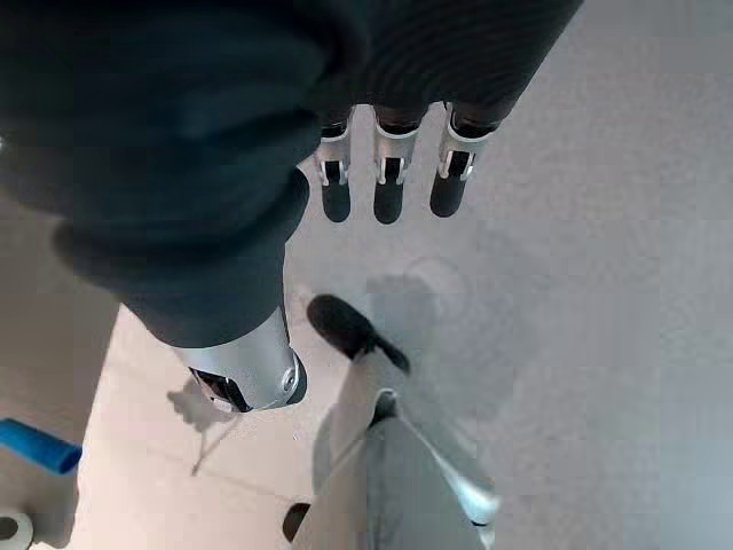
> What's the camera-distance offset of the spot at (559, 273) beyond the spot at (198, 236)?
21.0 inches.
> Distance, the spot at (614, 203) to the spot at (559, 273)?
About 5.8 inches apart.
> Estimate the distance that separates the spot at (701, 321) and the spot at (63, 21).
approx 32.5 inches
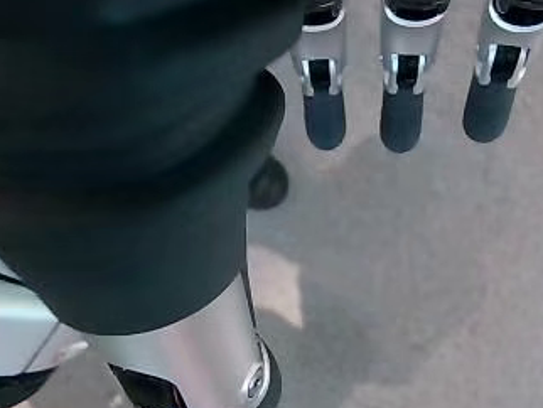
> What's the camera-distance offset of the spot at (349, 284) beyond the spot at (29, 282)?
17.2 inches.
> Distance, the spot at (435, 346) to the spot at (349, 284)?
About 4.3 inches apart.
> Estimate the distance that separates the spot at (29, 282) and the spot at (267, 176).
approx 17.8 inches
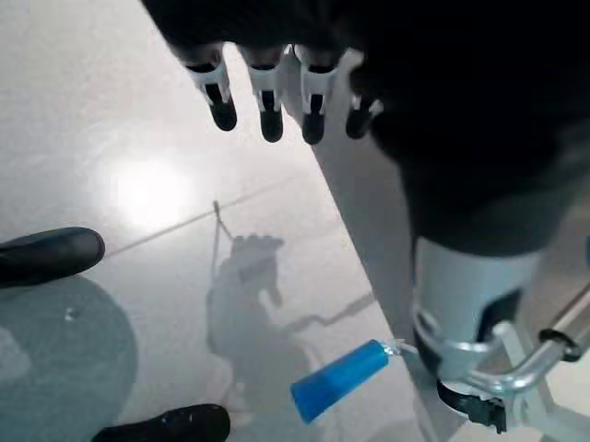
> Distance, the spot at (323, 217) to the spot at (270, 424)?
About 15.4 inches apart.
> Estimate the distance that separates the spot at (41, 331) and the spot at (435, 242).
approx 22.2 inches
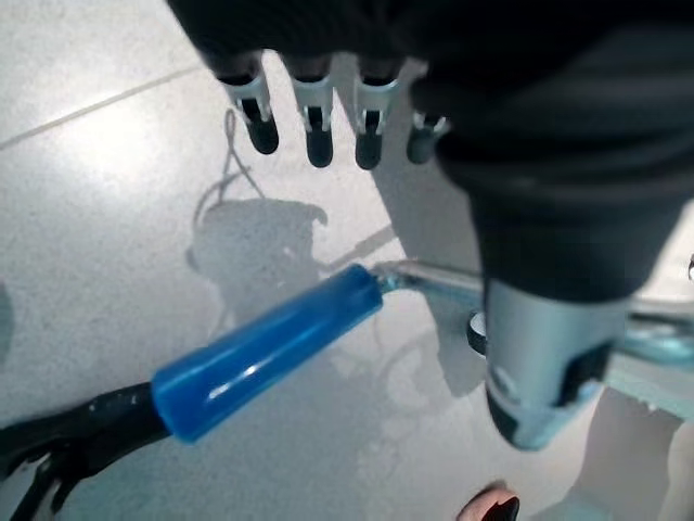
> Distance, the spot at (517, 278) to the spot at (396, 317)?
About 19.5 inches apart.
> Estimate the distance that separates the spot at (239, 25) and the spot at (68, 32).
approx 17.9 inches
